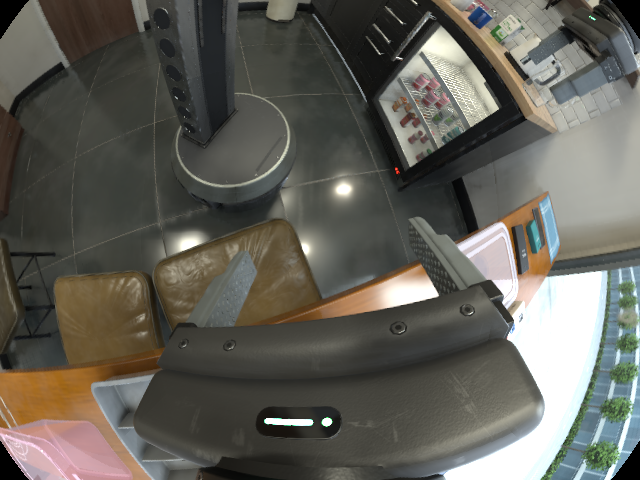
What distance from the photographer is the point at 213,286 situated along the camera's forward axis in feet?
0.393

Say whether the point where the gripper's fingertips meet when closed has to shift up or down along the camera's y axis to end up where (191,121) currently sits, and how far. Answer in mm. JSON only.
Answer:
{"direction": "up", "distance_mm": 408}

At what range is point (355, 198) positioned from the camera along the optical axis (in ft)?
3.927

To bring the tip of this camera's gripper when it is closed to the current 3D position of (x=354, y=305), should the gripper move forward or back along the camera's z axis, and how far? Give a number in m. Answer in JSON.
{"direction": "forward", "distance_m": 0.157}

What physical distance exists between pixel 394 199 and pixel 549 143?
1.036 m

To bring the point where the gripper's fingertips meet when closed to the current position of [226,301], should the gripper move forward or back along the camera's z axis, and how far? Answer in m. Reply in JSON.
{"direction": "back", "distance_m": 0.037}

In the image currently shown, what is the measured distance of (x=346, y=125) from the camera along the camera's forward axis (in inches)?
49.76

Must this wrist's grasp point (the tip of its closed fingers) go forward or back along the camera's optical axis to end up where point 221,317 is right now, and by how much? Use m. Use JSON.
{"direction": "back", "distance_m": 0.046}

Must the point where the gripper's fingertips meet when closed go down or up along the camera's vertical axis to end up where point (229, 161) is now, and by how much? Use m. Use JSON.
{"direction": "up", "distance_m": 0.301}

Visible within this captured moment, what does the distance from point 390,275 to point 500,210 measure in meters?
1.371

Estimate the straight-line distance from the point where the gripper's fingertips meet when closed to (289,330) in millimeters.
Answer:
93

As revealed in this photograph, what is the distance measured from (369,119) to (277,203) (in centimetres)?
85.4

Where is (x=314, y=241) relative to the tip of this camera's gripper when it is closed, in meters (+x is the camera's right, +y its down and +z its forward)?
(-0.032, 0.002, 0.942)

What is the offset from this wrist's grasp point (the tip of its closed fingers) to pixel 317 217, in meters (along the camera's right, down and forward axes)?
(-0.018, -0.116, 0.965)

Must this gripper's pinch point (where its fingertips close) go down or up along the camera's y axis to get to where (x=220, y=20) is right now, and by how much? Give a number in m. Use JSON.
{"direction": "up", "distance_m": 0.559}

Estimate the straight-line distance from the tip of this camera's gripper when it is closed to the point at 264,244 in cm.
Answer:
44.8

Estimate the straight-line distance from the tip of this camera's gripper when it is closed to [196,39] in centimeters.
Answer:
59.4

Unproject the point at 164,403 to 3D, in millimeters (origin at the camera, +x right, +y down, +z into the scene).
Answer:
(-44, 46, 42)

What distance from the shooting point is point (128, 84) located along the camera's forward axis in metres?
0.875

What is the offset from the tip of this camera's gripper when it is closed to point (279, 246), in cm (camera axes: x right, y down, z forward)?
(-11.0, 1.2, 43.0)
